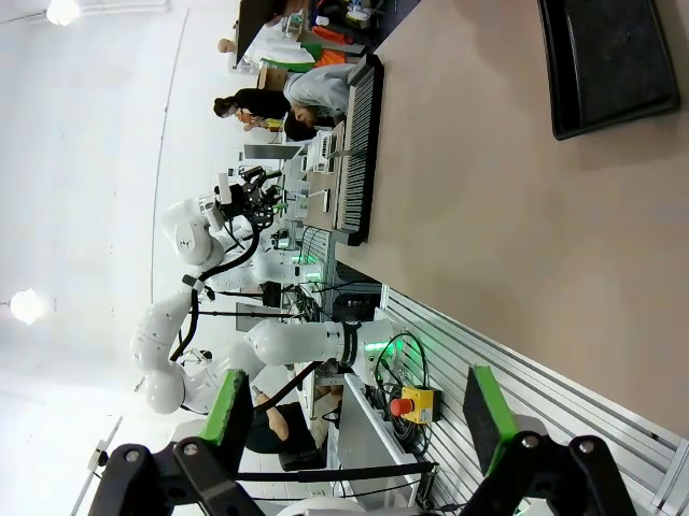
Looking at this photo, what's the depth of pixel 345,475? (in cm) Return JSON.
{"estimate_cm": 66.9}
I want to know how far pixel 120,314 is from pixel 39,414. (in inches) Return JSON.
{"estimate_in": 79.6}
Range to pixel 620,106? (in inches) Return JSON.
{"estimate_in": 9.4}
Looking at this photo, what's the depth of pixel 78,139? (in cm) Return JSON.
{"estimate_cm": 421.9}
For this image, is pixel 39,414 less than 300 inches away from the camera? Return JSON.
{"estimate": true}
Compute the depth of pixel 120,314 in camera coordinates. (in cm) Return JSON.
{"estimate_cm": 486.2}
